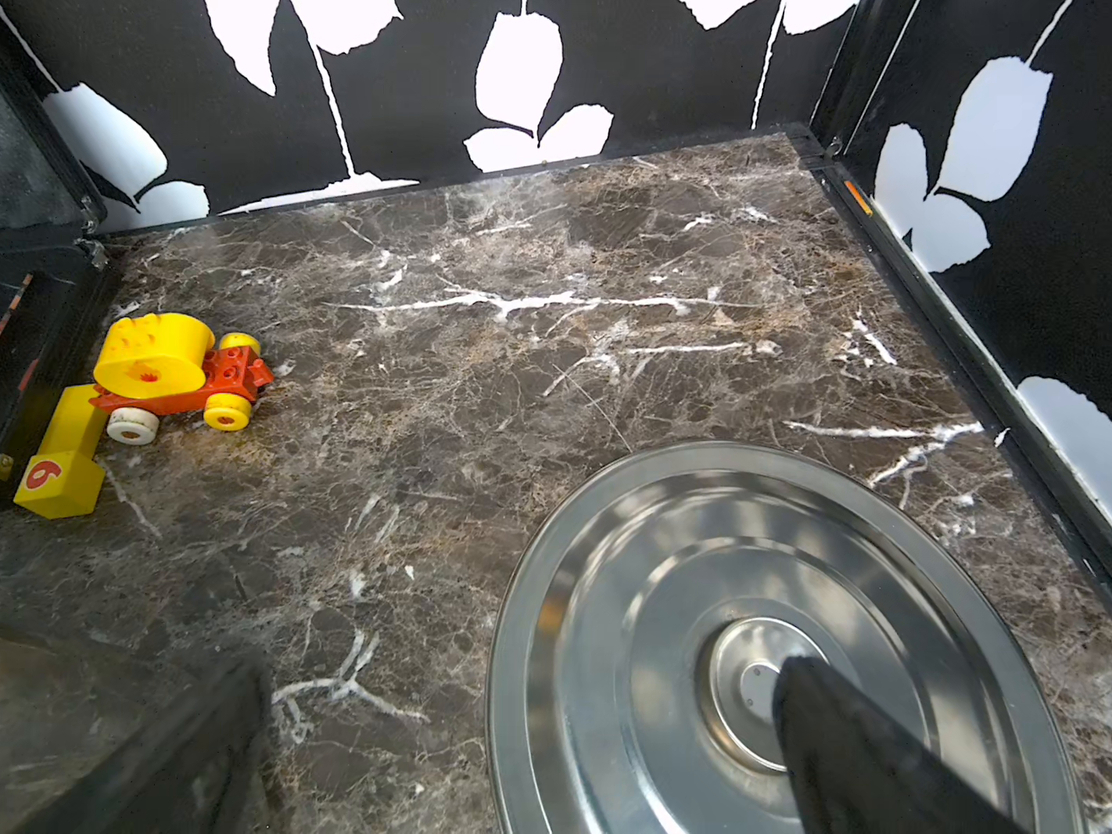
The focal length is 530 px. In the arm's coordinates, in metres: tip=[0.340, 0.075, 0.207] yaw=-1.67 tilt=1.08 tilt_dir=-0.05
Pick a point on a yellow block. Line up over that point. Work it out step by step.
Yellow block: pixel (60, 464)
Spot straight below the gripper: (554, 738)
Offset right in the image ≈ -0.299 m
Offset up in the image ≈ 0.130 m
Image right, in the arm's axes = (cos(yaw), sin(yaw)) = (cos(-1.67), sin(-1.67)) = (-0.099, -0.995)
Image up, in the arm's axes = (-sin(yaw), cos(yaw)) = (0.995, -0.099)
Move = offset right · image right + offset up · image up = -0.299 · (-0.099, -0.995) + 0.130 · (0.995, -0.099) = (0.159, 0.285) m
Goal = tip + move = (0.340, 0.075) + (0.159, 0.285) = (0.499, 0.360) m
Length of the move = √(0.159² + 0.285²) = 0.326 m
Already lined up (within 0.02 m)? 0.326 ≥ 0.02, so no
